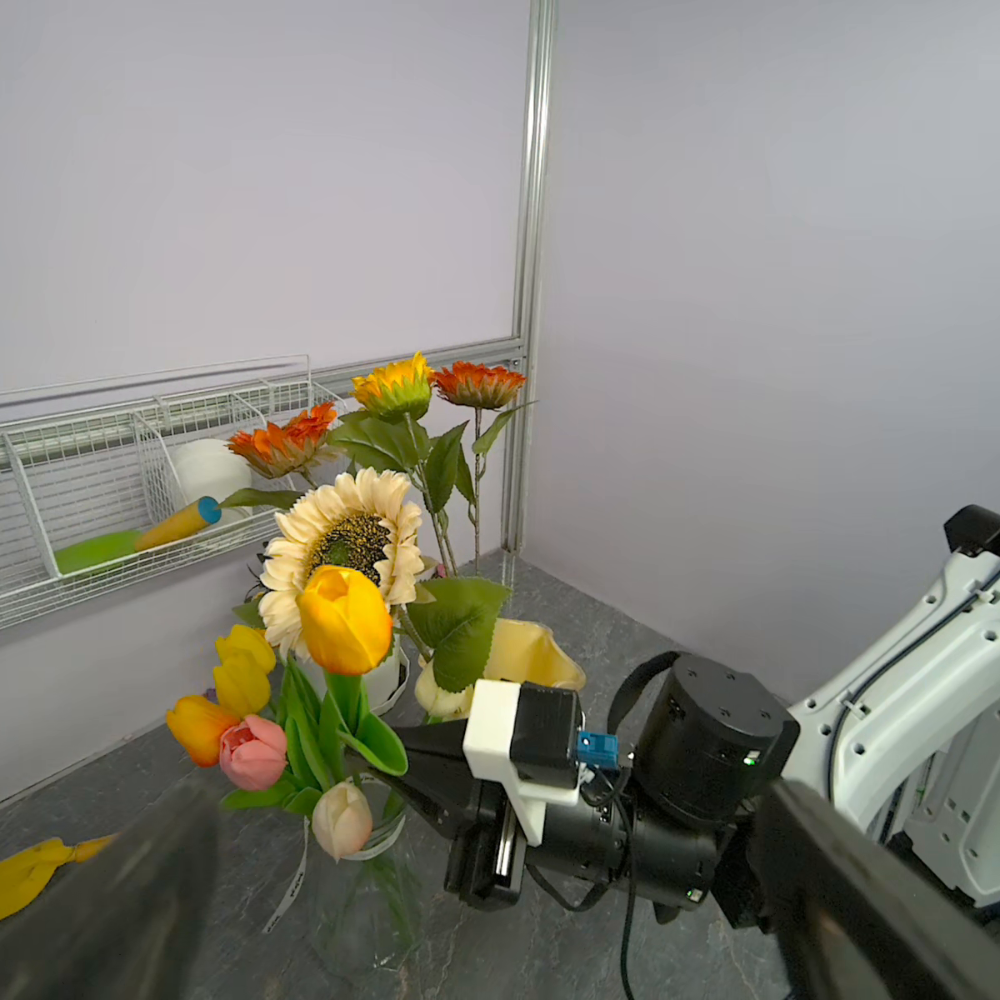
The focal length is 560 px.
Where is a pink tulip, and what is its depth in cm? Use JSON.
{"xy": [252, 744], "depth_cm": 33.1}
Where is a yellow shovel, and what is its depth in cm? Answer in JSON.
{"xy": [7, 883], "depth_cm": 54.0}
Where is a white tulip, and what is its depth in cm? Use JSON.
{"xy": [341, 821], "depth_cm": 32.0}
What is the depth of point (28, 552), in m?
0.597
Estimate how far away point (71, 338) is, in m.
0.568
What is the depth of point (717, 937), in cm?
53.2
